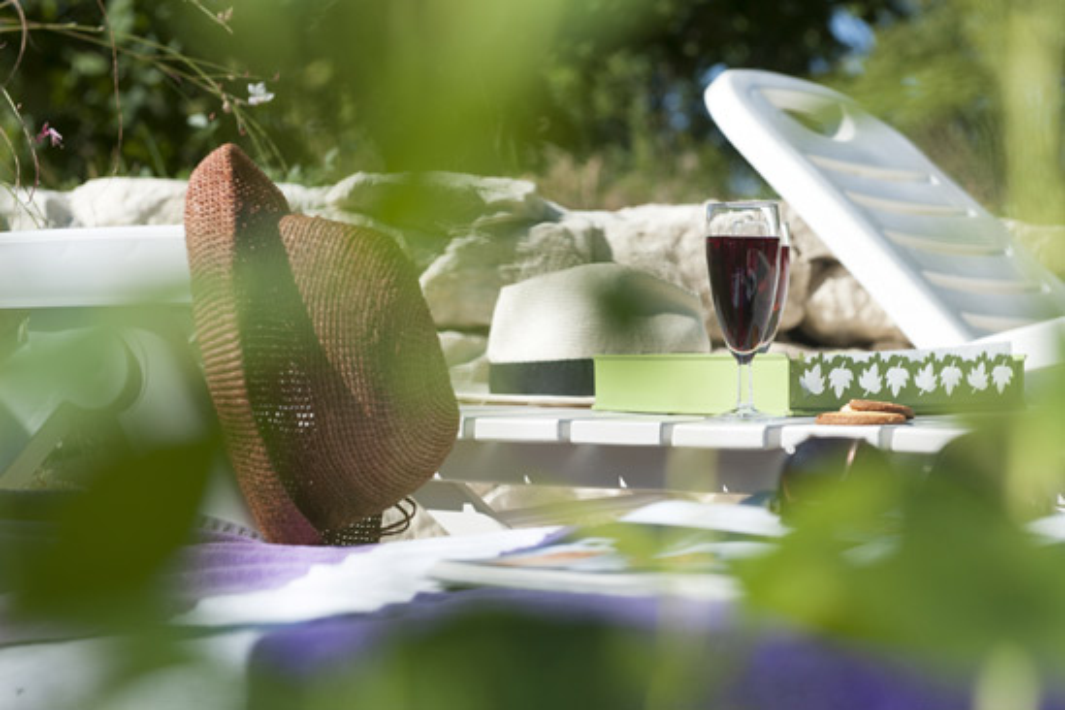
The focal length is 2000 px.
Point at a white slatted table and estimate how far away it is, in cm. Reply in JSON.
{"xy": [650, 449], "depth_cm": 162.8}
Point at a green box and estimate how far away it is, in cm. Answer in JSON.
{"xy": [811, 383], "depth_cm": 163.6}
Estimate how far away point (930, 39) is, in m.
0.702
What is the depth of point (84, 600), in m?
0.685
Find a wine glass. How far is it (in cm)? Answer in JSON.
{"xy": [743, 282], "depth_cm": 150.3}
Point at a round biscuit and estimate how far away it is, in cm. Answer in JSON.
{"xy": [860, 418], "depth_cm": 155.0}
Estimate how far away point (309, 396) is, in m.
1.304
